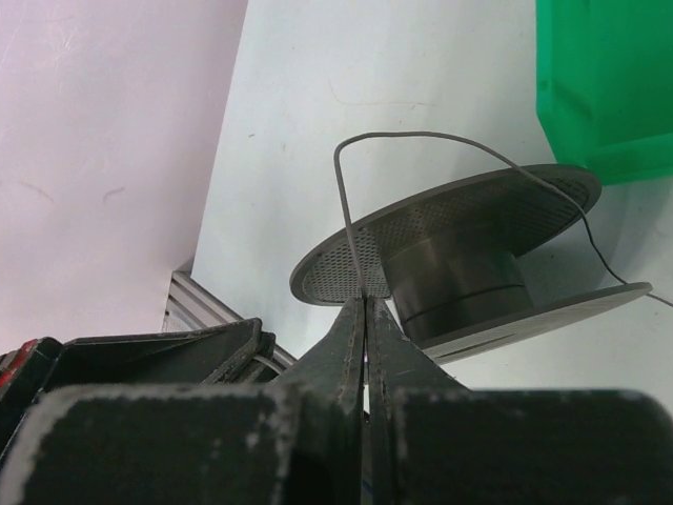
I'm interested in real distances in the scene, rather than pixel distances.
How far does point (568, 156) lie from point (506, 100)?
0.109 meters

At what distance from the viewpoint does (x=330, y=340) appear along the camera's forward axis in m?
0.104

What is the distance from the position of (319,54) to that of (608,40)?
13.13 inches

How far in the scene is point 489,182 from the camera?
0.221 meters

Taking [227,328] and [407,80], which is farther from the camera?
[407,80]

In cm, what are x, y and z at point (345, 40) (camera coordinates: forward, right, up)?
(51.5, 1.1, 24.1)

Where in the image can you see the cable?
[413, 133]

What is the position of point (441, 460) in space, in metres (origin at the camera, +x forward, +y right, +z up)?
(0.030, 0.007, -0.014)

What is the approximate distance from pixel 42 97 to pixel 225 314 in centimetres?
36.8

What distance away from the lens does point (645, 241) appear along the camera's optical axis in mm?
286

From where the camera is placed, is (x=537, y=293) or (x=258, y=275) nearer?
(x=537, y=293)

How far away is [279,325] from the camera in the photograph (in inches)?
22.62

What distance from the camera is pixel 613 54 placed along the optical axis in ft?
0.999

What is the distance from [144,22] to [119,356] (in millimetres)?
626

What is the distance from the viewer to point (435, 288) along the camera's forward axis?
0.829 feet

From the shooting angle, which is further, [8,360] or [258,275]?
[258,275]

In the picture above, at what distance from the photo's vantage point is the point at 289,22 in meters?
0.598

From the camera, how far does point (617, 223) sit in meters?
0.299

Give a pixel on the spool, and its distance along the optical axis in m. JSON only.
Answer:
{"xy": [455, 276], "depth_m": 0.249}
